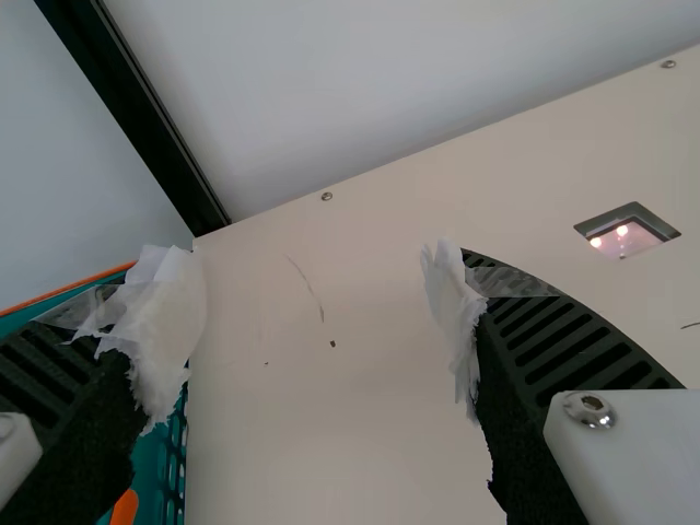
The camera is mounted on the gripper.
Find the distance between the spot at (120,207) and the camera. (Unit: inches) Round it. 20 inches
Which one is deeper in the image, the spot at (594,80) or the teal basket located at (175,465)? the spot at (594,80)
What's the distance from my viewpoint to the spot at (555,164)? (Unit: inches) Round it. 17 inches
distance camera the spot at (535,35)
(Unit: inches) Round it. 20 inches
